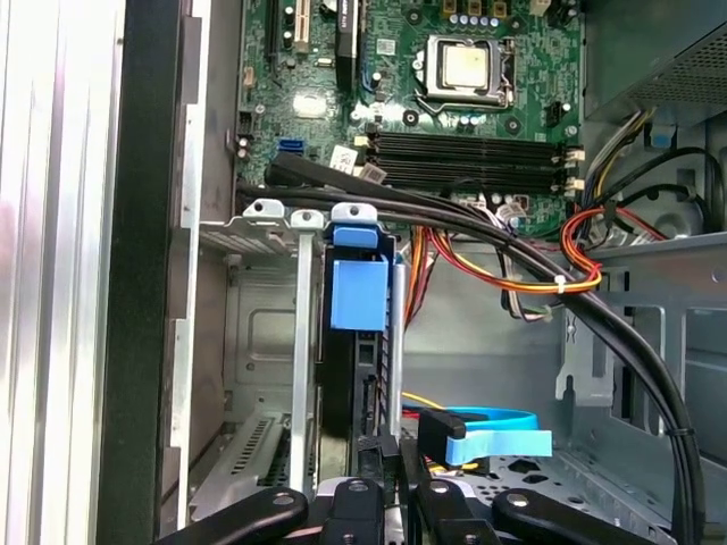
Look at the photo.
Prompt: Looking at this photo, is the spot at (241, 305) or the disk near (359, 342) farther from where the picture was taken?
Response: The spot at (241, 305).

Prompt: Work out how far the spot at (149, 413) is from the camera's viewpoint.
Response: 14.8 cm.

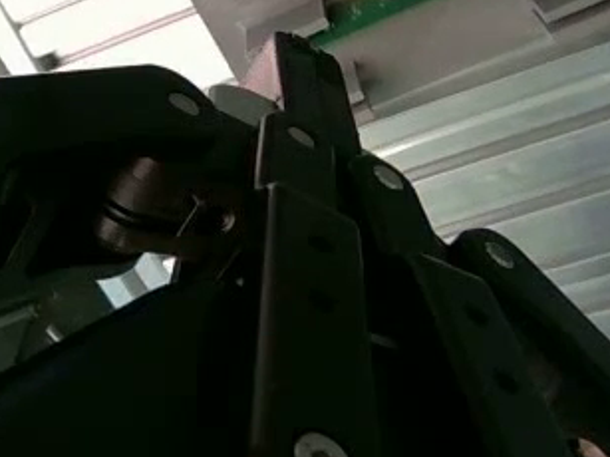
Prompt: Looking at this photo, is the spot at (155, 153) or the spot at (189, 452) farther from where the picture was taken?
Response: The spot at (155, 153).

Prompt: Work out how far the spot at (171, 40) is from the camera's viewpoint.
Response: 32.9 cm.

